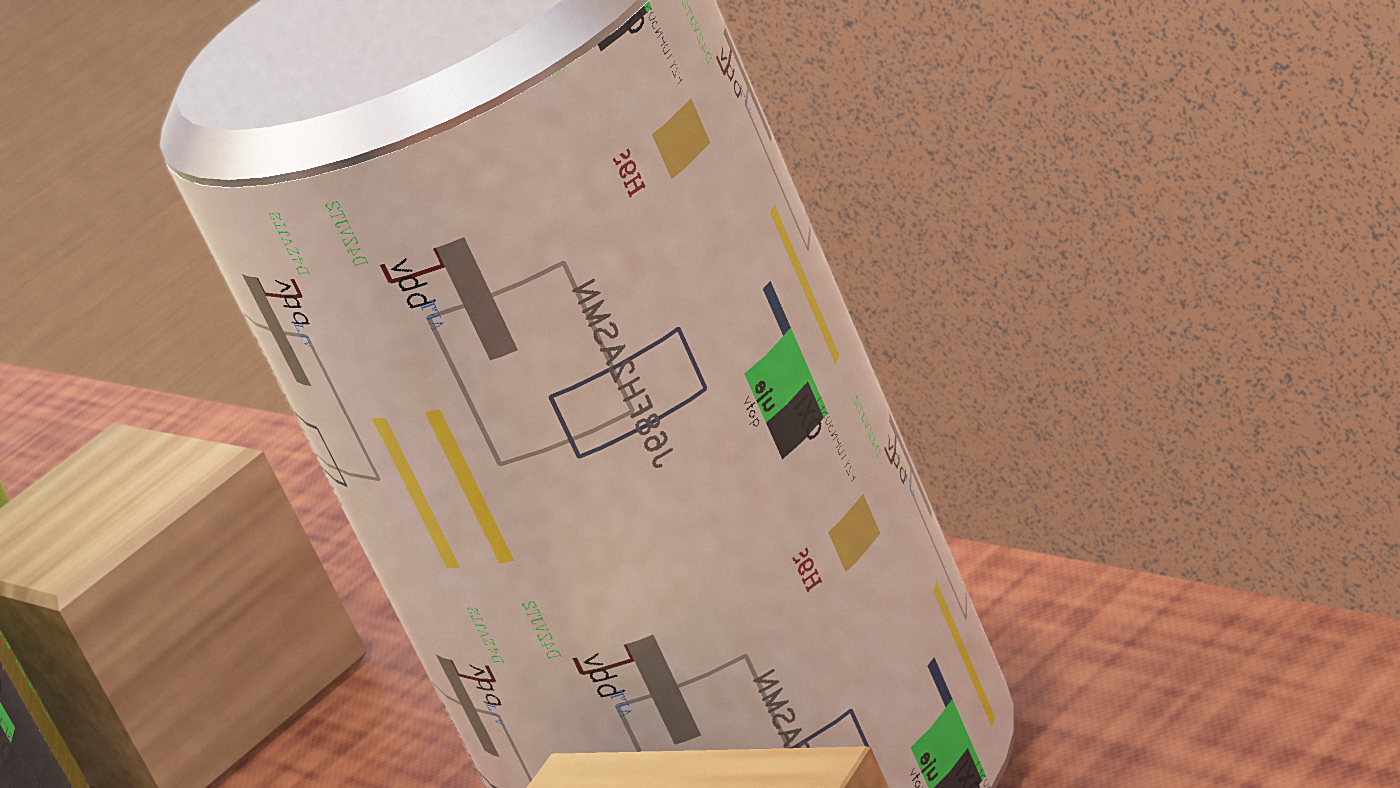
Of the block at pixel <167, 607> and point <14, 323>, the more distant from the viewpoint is point <14, 323>.
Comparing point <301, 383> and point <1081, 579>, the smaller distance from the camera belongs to point <301, 383>.
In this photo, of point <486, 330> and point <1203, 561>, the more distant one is point <1203, 561>.
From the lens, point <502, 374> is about 15.7in away.
